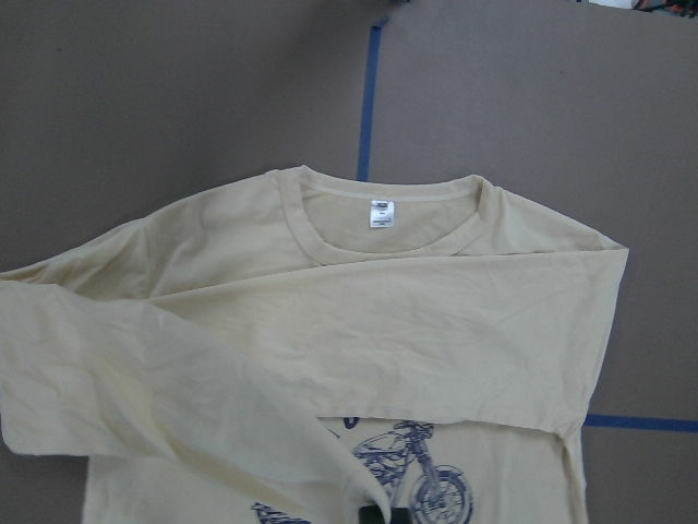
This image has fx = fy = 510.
Q1. The chest at (436, 317) — depth, in centimeters?
A1. 43.7 centimeters.

Q2. Tell me the distance between the camera and the spot at pixel (241, 266). (Unit: centimeters)
A2. 42.7 centimeters.

Q3. The spot at pixel (677, 38): how much farther than the spot at pixel (372, 395), in centimeters?
A3. 8.9 centimeters.

